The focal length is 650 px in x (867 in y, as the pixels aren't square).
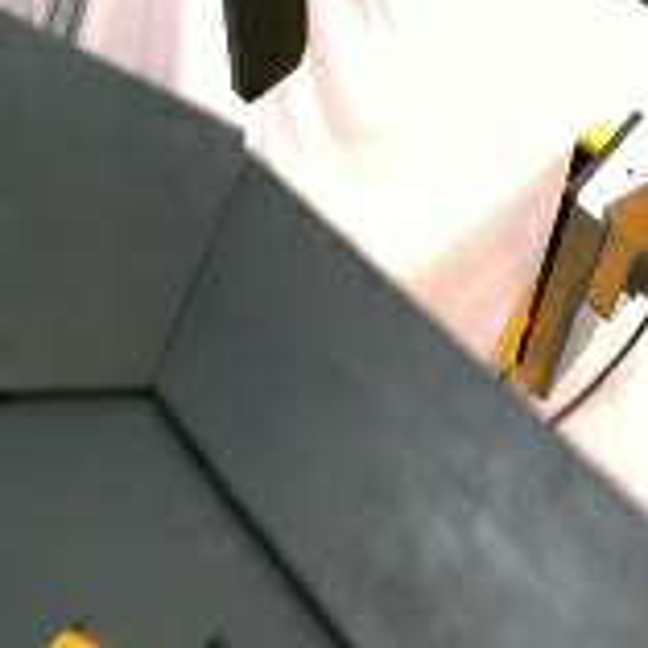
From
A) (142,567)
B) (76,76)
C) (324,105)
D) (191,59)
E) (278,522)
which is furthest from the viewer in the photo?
(191,59)

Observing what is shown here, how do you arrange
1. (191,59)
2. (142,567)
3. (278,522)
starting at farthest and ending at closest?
(191,59) → (278,522) → (142,567)

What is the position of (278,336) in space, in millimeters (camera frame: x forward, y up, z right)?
(554, -8, -38)

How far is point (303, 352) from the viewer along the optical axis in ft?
1.788

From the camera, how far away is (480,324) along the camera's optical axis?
617 millimetres

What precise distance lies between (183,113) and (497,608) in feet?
1.361

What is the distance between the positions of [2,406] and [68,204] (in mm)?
122

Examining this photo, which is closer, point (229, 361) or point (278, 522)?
point (278, 522)

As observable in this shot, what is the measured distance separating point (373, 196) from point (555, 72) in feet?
0.644

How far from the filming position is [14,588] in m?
0.337

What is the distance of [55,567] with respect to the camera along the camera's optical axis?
1.185 feet

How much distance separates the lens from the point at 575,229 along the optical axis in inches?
4.14

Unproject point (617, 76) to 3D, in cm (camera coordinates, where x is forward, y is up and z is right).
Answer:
(56.4, 16.6, 26.2)

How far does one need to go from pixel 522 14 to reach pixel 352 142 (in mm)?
191

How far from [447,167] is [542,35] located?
12.5cm

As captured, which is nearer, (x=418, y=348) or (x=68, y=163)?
(x=68, y=163)

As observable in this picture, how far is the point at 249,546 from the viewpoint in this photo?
46.8 centimetres

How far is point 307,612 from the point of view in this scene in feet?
1.466

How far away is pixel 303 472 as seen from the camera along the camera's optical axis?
0.490 meters

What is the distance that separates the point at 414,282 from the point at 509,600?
0.904ft

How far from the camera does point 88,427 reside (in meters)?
0.471

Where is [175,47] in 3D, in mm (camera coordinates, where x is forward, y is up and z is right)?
(840, 268, -191)

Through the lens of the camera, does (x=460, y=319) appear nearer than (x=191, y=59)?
Yes
